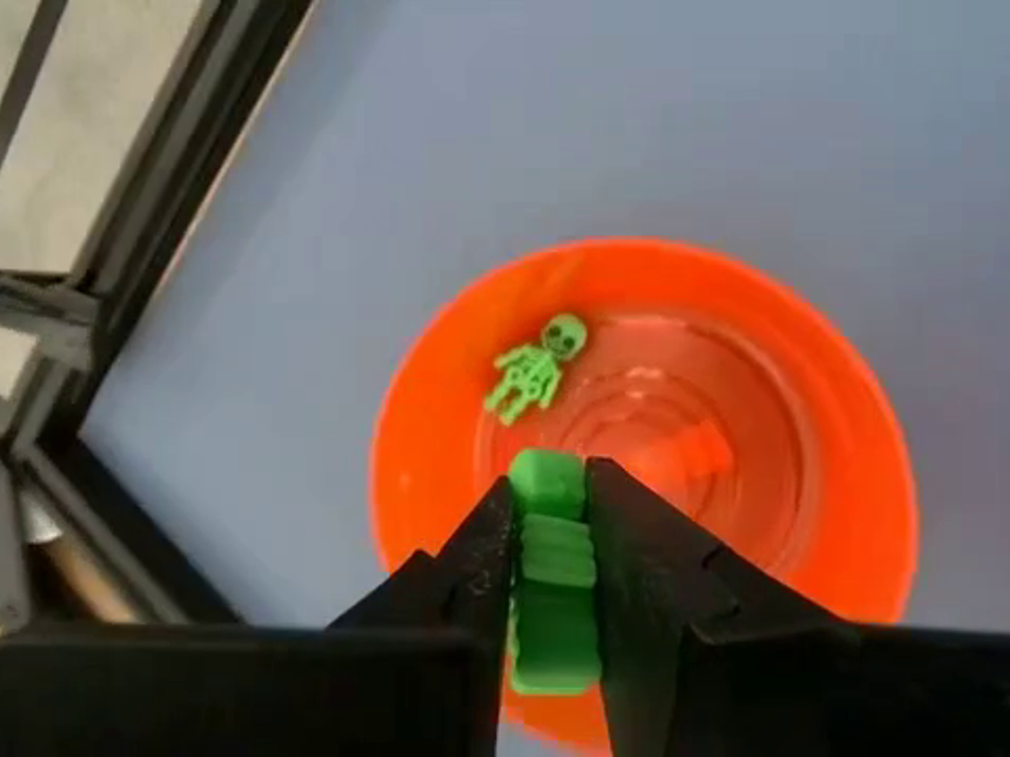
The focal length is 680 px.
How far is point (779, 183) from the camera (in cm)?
17.1
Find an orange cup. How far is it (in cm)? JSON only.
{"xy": [720, 392], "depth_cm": 18.0}
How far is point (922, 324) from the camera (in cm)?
16.3
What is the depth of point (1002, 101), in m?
0.15
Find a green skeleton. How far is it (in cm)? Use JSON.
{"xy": [529, 364], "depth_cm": 18.5}
